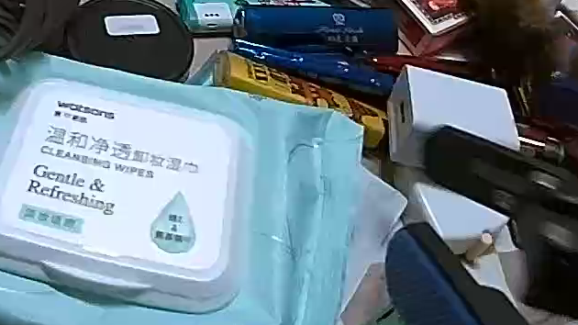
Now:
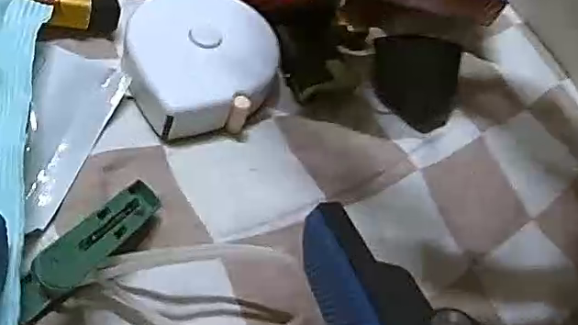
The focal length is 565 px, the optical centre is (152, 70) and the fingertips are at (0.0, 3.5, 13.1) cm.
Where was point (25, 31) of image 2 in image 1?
[350, 150]
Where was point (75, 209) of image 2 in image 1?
[359, 307]
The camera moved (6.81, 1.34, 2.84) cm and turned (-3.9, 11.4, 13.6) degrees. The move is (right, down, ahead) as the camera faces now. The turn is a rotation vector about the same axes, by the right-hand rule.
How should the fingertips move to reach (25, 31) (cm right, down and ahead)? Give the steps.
Same point in image 1: (350, 150)
Lens distortion: small
Without the rotation = (350, 150) rotated by (3.9, -11.4, -13.6) degrees = (239, 75)
Parallax in x = 239 - 25 = 214 px
Pixels from centre = 239 - 152 = 87 px
Depth = (focal length * move right - pixels from centre * move ahead) / parallax = (565 * 6.81 - 87 * 2.84) / 214 = (3847.65 - 247.08) / 214 = 3600.57 / 214 = 16.8 cm
Right of the camera = (x - centre x) * depth / focal length = (25 - 152) * 16.8 / 565 = -3.8 cm
Down from the camera = (y - centre y) * depth / focal length = (31 - 70) * 16.8 / 565 = -1.2 cm
Offset = (right, down, depth) - fingertips = (-3.8, -1.2, 16.8) - (0.0, 3.5, 13.1) = (-3.8, -4.7, 3.7) cm
Between the fingers? no
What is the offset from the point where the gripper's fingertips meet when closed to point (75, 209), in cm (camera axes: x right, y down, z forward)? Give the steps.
Same point in image 1: (359, 307)
Lens distortion: too large to triangulate
Depth by eye ~ 14.9 cm
Right of the camera ~ -2.1 cm
Down from the camera ~ 3.8 cm
Offset = (right, down, depth) - fingertips = (-2.1, 3.8, 14.9) - (0.0, 3.5, 13.1) = (-2.1, 0.3, 1.8) cm
Between the fingers? no
